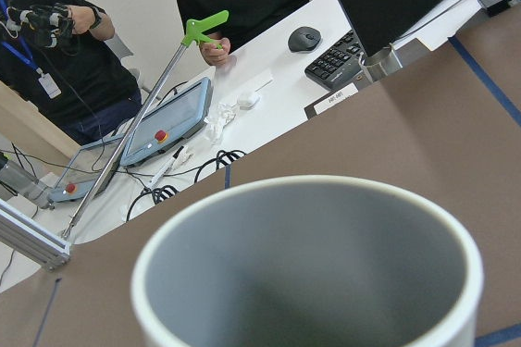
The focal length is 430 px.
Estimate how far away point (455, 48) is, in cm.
59.5
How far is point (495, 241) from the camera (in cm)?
39.0
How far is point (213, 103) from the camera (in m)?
1.171
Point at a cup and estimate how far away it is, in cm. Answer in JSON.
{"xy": [311, 271], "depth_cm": 16.0}
